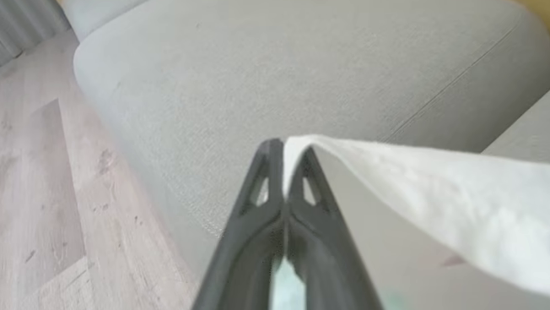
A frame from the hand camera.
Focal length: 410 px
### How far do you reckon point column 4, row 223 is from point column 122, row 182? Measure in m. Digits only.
0.42

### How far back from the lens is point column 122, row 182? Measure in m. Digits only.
1.21

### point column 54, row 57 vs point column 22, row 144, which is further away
point column 54, row 57

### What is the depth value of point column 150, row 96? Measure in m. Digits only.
0.71

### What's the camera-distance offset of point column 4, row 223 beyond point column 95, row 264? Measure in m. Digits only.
0.28

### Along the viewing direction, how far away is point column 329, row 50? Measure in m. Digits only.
0.58

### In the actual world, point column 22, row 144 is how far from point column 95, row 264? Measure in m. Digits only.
0.97

